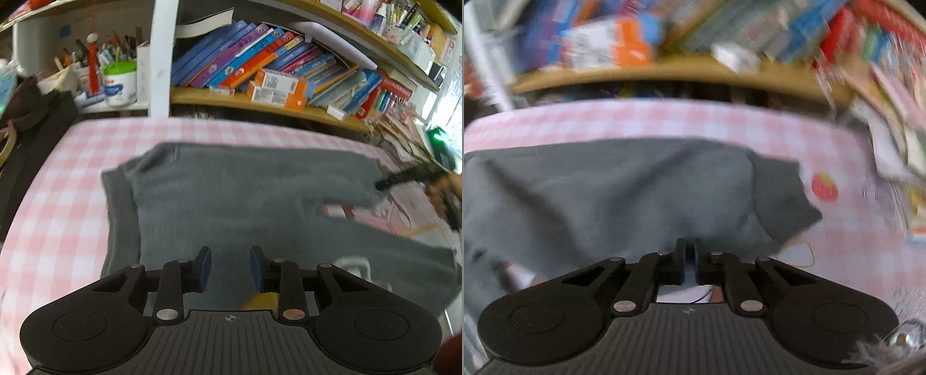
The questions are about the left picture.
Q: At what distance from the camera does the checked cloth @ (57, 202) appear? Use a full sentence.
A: The camera is separated from the checked cloth @ (57, 202) by 227 mm.
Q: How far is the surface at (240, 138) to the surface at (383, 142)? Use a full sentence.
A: The surface at (240, 138) and the surface at (383, 142) sit about 528 mm from each other.
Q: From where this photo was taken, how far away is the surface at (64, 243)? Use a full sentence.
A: The distance between the camera and the surface at (64, 243) comes out to 192 mm.
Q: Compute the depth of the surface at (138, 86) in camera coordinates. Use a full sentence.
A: Relative to the camera, the surface at (138, 86) sits at a depth of 428 mm.
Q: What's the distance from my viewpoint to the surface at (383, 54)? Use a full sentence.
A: The distance between the lens and the surface at (383, 54) is 453 mm.
